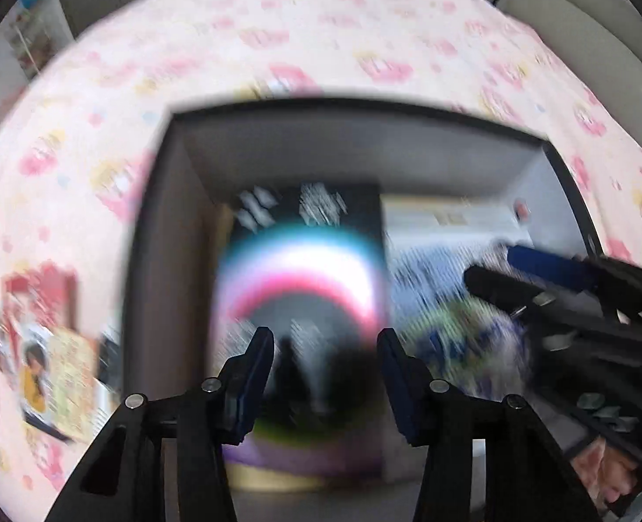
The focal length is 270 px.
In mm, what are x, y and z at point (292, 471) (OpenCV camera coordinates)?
(-20, 145, 143)

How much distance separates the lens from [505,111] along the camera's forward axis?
32.1cm

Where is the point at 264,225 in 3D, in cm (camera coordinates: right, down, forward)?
(-4.2, -2.6, 19.3)

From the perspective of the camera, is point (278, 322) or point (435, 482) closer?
point (435, 482)

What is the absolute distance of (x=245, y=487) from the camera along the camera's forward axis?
13.9cm

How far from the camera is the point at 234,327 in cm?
16.8

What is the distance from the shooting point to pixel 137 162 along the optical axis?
24.7 cm

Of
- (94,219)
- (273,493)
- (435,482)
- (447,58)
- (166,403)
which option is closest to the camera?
(435,482)

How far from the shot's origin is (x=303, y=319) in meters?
0.17

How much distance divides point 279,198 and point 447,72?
0.40 m

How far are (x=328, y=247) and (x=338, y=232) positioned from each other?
0.045 feet

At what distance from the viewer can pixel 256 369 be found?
9.5 centimetres

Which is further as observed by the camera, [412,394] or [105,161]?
[105,161]

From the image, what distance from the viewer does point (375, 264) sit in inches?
7.28

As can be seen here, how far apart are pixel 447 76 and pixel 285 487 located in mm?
569

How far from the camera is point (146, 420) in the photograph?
0.06 meters

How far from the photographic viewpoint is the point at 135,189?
0.24m

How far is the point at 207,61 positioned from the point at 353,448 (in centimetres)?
52.4

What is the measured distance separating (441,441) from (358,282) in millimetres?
130

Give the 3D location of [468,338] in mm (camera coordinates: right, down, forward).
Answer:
(111, 58, 175)

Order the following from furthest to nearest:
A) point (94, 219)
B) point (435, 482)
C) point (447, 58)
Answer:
point (447, 58), point (94, 219), point (435, 482)

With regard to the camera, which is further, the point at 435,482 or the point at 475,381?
the point at 475,381

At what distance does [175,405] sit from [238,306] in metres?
0.10
